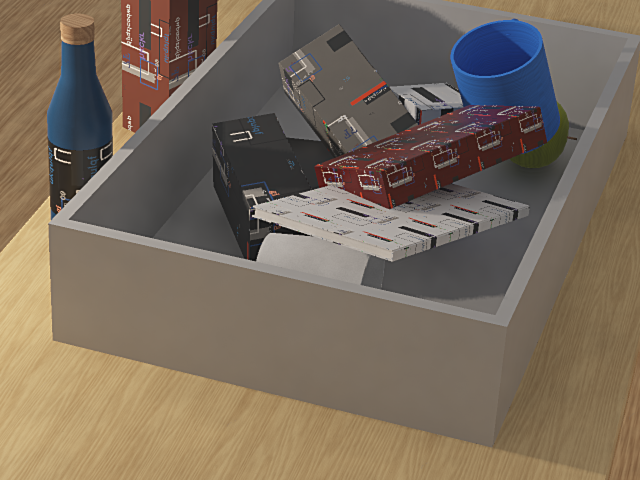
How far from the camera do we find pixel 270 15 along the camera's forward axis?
1.926m

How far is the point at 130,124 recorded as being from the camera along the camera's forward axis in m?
1.908

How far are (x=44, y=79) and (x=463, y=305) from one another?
8.247 feet

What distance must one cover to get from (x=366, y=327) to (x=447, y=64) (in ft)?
1.954

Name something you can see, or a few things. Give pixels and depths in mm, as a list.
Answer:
- book [394,224]: 1519 mm

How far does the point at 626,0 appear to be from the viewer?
7.481 ft

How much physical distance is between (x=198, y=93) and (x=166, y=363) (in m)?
0.334

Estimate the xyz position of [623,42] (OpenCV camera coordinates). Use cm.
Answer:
(32.3, -21.0, 189.3)

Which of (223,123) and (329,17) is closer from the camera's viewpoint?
(223,123)

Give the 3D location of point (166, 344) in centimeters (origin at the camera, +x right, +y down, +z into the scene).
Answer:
(-13.2, 9.0, 152.9)

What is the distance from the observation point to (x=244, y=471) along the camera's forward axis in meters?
1.426

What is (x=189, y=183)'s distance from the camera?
1790 mm

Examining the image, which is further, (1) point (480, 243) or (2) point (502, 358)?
(1) point (480, 243)

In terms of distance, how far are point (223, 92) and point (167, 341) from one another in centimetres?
38.8

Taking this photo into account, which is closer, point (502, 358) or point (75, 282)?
point (502, 358)

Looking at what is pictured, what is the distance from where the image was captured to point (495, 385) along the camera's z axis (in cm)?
143.7

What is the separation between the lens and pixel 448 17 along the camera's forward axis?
194.6cm

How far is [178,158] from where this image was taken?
1.744 metres
